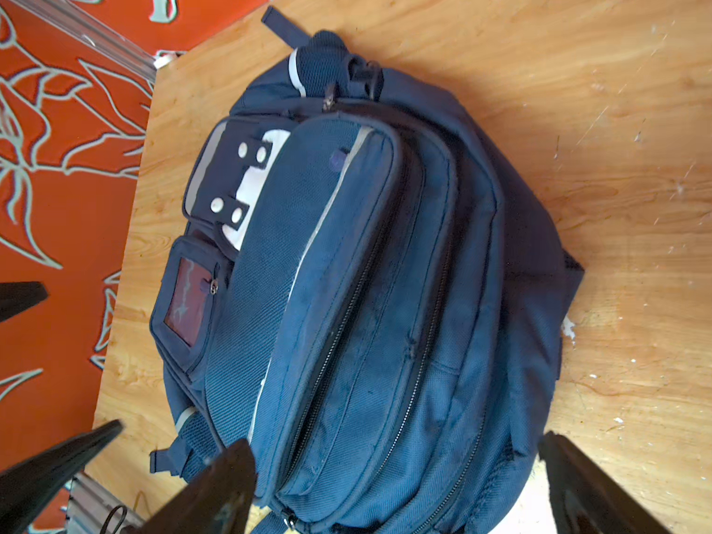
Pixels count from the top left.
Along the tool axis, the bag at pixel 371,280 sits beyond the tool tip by 10.2 centimeters.
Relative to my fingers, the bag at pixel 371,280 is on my left.
